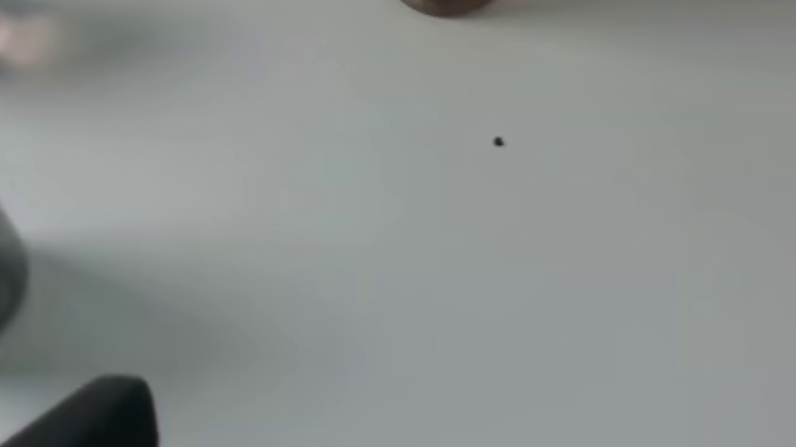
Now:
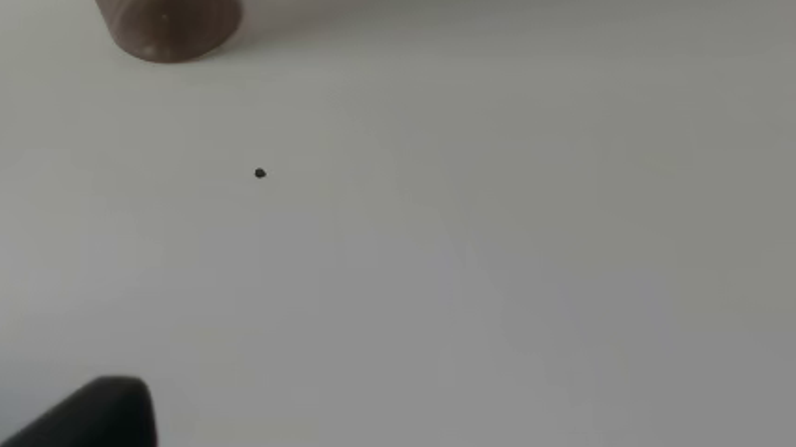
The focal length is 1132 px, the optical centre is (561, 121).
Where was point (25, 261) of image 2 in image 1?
[276, 176]
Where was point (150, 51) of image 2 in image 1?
[417, 0]
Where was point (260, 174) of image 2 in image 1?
[497, 142]
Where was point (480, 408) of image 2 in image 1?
[663, 421]
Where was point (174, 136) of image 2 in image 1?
[423, 86]
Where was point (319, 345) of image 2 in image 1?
[523, 320]
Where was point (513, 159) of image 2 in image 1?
[738, 177]
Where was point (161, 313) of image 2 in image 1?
[386, 254]
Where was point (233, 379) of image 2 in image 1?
[440, 332]
